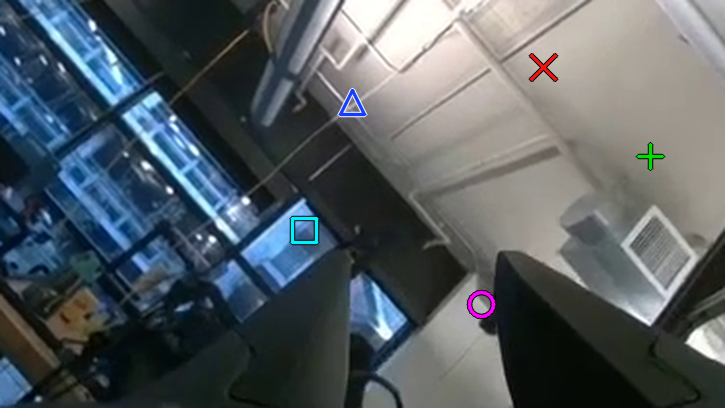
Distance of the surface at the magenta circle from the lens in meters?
roughly 5.25m
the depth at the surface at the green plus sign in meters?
roughly 2.98m
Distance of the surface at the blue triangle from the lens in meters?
roughly 4.76m
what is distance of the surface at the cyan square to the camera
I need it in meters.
roughly 4.77m
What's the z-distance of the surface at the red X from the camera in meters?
roughly 3.10m
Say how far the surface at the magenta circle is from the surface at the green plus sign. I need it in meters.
roughly 2.53m
